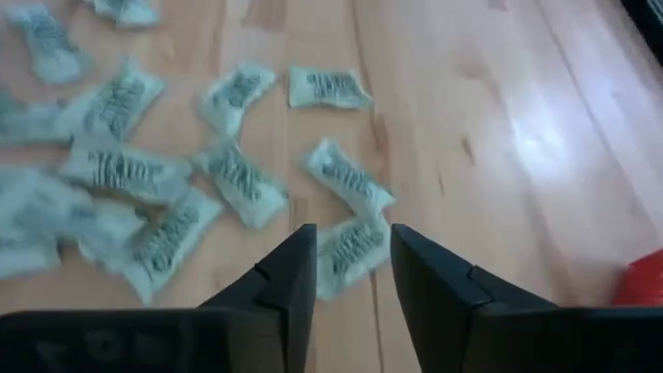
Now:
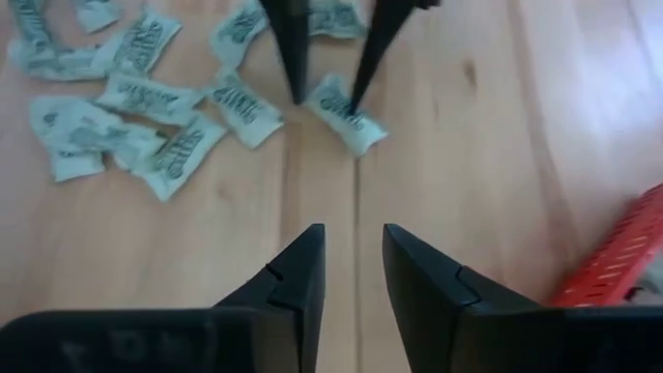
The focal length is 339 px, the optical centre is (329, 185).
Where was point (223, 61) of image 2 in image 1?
[218, 128]
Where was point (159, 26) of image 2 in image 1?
[141, 83]
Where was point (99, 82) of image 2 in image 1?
[61, 147]
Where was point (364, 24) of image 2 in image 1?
[365, 95]
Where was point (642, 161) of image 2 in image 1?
[621, 232]
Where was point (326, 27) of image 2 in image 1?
[328, 95]
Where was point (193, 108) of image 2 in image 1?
[182, 182]
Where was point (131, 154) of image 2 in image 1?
[102, 241]
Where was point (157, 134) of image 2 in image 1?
[136, 213]
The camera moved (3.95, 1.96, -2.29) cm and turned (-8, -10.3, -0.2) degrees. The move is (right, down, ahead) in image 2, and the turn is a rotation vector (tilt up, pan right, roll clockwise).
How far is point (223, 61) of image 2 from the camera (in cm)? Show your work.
In image 1: (218, 128)
Lens distortion: small
With the camera's turn undone = (218, 128) rotated by (8, 10.3, 0.2) degrees = (280, 81)
Shift in x = 280 - 223 = 57 px
Pixels from centre = 280 - 329 = -49 px
Depth = (focal length · move right - pixels from centre · move ahead) / shift = (339 · 3.95 - (-49) · (-2.29)) / 57 = (1339.05 - 112.21) / 57 = 1226.84 / 57 = 21.5 cm
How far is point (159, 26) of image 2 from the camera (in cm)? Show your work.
In image 1: (141, 83)
Lens distortion: small
With the camera's turn undone = (141, 83) rotated by (8, 10.3, 0.2) degrees = (207, 39)
Shift in x = 207 - 159 = 48 px
Pixels from centre = 207 - 329 = -122 px
Depth = (focal length · move right - pixels from centre · move ahead) / shift = (339 · 3.95 - (-122) · (-2.29)) / 48 = (1339.05 - 279.38) / 48 = 1059.67 / 48 = 22.1 cm
